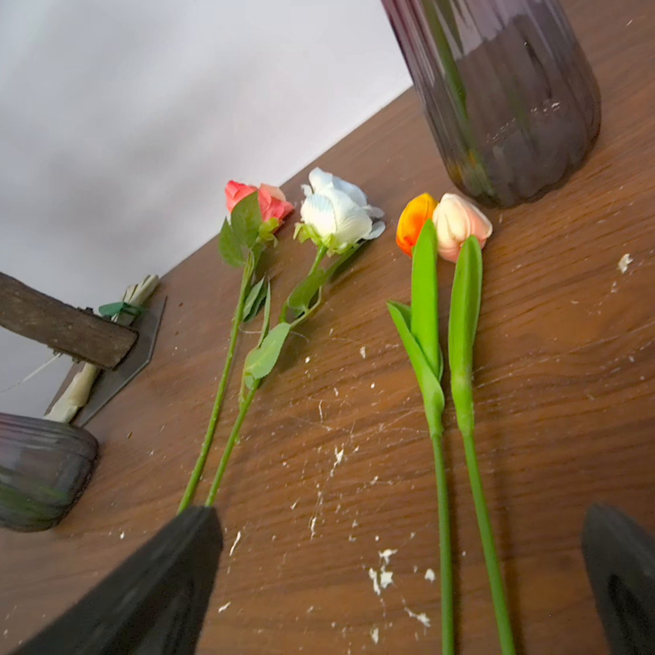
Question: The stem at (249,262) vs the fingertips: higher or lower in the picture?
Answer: Higher.

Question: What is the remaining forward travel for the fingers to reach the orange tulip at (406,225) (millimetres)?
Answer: Approximately 214 millimeters.

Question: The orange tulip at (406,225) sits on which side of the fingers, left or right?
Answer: Right.

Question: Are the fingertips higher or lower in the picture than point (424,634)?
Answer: Higher.

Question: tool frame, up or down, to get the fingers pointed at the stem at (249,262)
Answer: Down.

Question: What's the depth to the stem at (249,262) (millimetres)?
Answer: Approximately 443 millimeters.

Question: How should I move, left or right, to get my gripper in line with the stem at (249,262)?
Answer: Left.

